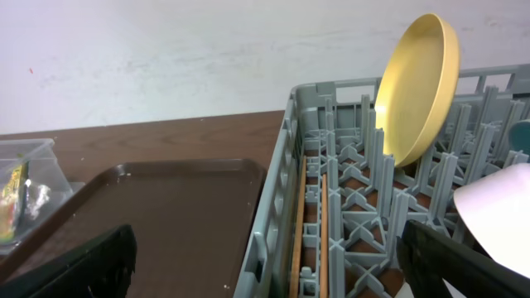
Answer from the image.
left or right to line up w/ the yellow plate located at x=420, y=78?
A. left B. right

B

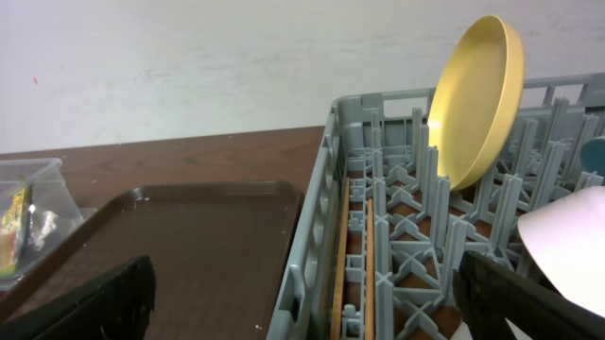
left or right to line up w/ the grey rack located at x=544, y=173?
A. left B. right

B

